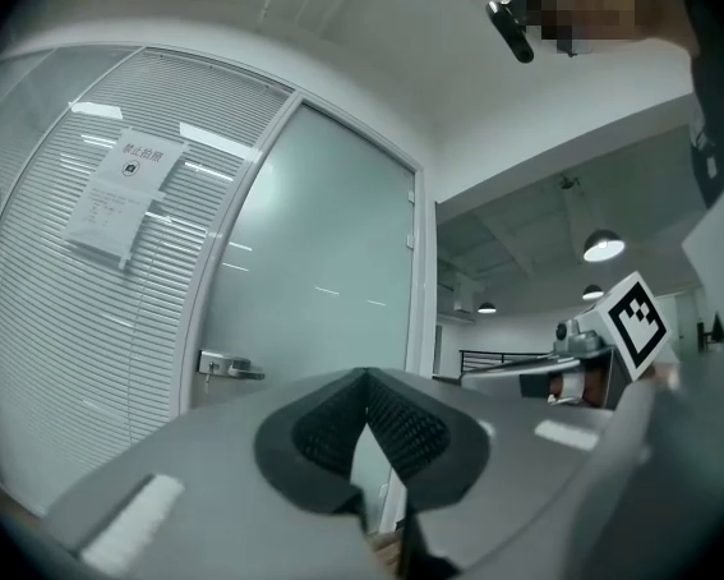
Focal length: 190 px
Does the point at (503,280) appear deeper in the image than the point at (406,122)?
yes
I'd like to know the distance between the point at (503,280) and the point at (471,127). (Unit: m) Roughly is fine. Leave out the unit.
4.69
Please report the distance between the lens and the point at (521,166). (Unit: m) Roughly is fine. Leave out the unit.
0.74
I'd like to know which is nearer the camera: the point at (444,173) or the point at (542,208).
point at (444,173)
